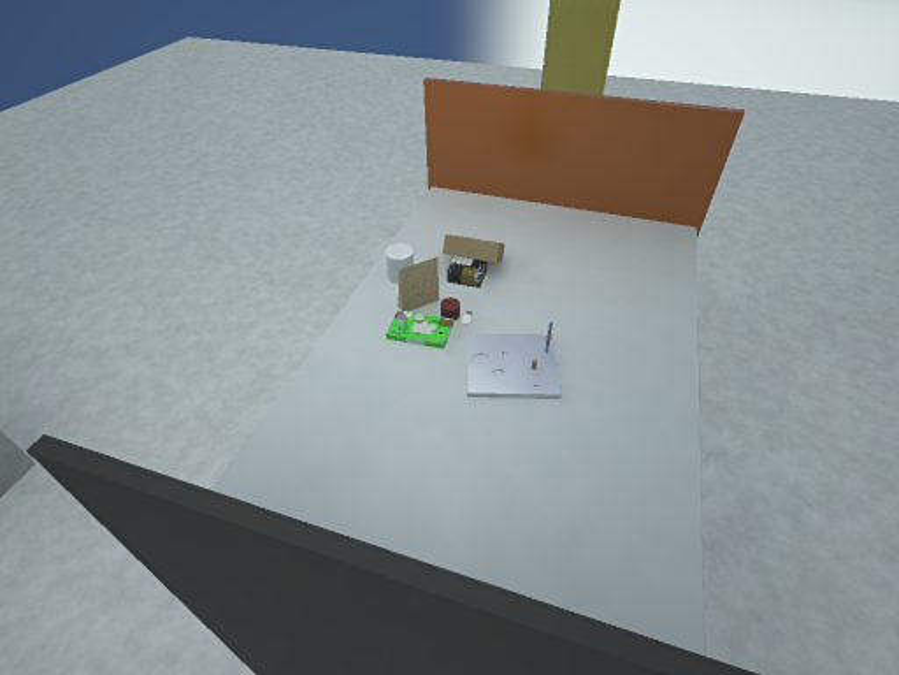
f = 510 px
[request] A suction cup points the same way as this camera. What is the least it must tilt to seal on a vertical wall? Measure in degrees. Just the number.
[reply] 44
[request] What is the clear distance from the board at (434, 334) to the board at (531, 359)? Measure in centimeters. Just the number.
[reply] 3.5
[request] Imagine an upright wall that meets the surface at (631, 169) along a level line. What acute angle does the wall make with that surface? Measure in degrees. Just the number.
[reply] 0
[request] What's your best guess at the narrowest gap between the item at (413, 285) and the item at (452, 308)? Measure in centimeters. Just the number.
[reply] 3.2
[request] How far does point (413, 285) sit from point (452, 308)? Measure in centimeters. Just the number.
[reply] 8.7
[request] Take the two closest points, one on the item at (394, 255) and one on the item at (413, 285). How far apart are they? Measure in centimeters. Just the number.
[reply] 5.9
